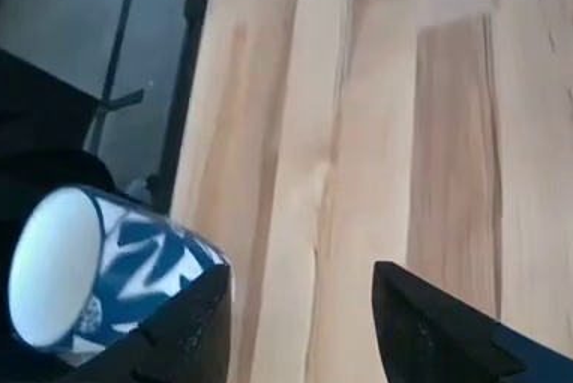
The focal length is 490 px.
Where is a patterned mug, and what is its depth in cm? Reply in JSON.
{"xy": [107, 259], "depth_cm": 22.1}
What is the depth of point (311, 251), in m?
0.28
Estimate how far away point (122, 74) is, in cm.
221.0
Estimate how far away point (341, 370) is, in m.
0.25
